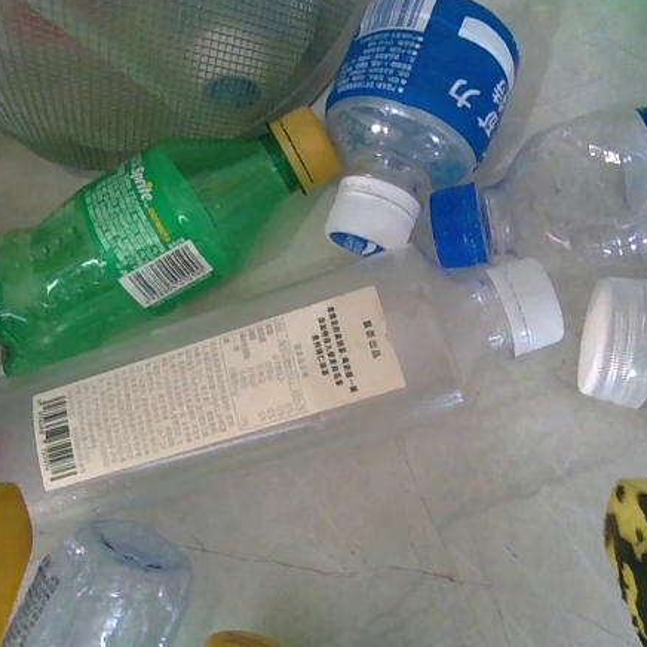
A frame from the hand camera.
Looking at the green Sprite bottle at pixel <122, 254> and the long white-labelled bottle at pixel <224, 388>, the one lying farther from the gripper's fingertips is the green Sprite bottle.
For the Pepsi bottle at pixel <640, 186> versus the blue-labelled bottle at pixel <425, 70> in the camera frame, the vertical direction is down.
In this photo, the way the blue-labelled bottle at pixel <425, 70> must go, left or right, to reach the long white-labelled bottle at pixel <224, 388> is left.
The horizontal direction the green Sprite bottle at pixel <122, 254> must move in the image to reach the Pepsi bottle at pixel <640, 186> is right.
